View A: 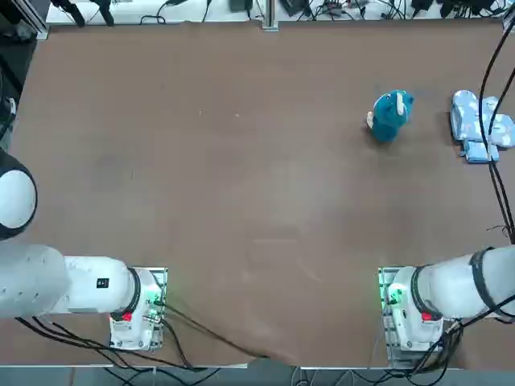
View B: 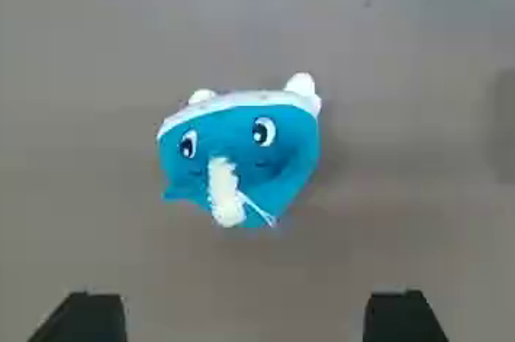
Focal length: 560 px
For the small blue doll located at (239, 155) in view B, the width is 14 cm.
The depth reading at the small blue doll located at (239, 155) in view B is 43 cm.
